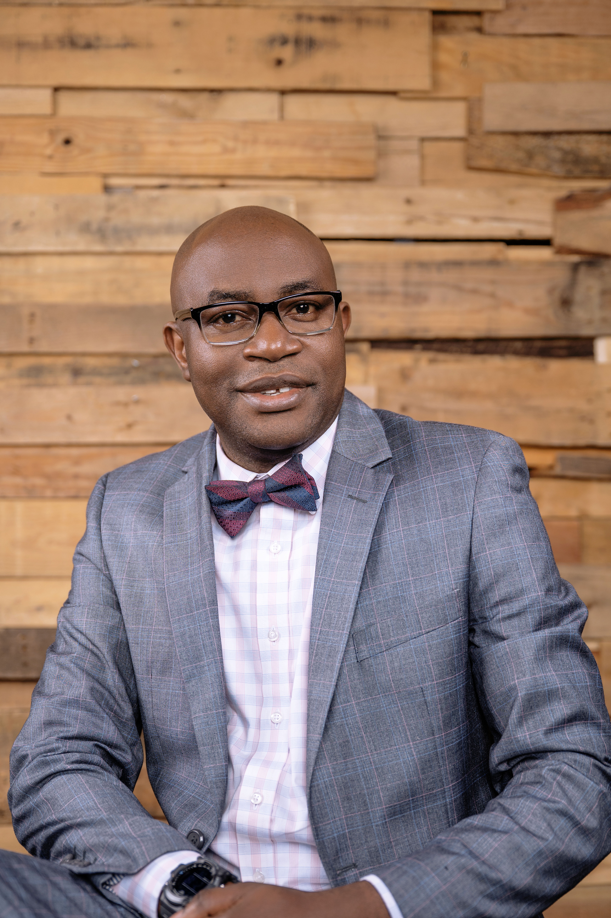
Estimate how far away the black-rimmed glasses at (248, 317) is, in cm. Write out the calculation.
Edges: (174, 319), (341, 297)
Physical span ≈ 16.1 cm
Span in pixels = sqrt((341 - 174)^2 + (319 - 297)^2) = 168 px
Focal length ≈ 1090 px
Depth = focal length * physical span / span in pixels = 1090 * 16.1 / 168 = 104.5 cm
